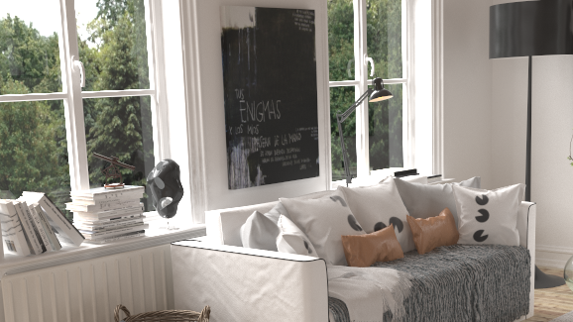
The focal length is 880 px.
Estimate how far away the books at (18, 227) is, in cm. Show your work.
Endpoints: (3, 198), (25, 255)
True size ≈ 26.0 cm
Size in the image = √((25 − 3)² + (255 − 198)²) = 61 px
Depth = focal length × true size ÷ size in the image = 880 × 26.0 ÷ 61 = 375.1 cm
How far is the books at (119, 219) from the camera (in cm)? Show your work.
Endpoints: (73, 218), (142, 218)
True size ≈ 32.0 cm
Size in the image = 142 − 73 = 69 px
Depth = focal length × true size ÷ size in the image = 880 × 32.0 ÷ 69 = 408.1 cm
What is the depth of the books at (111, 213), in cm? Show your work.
Endpoints: (74, 214), (142, 210)
True size ≈ 31.4 cm
Size in the image = √((142 − 74)² + (214 − 210)²) = 68 px
Depth = focal length × true size ÷ size in the image = 880 × 31.4 ÷ 68 = 406.4 cm
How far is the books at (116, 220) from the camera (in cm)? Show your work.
Endpoints: (82, 223), (144, 218)
True size ≈ 28.7 cm
Size in the image = √((144 − 82)² + (223 − 218)²) = 62 px
Depth = focal length × true size ÷ size in the image = 880 × 28.7 ÷ 62 = 407.4 cm
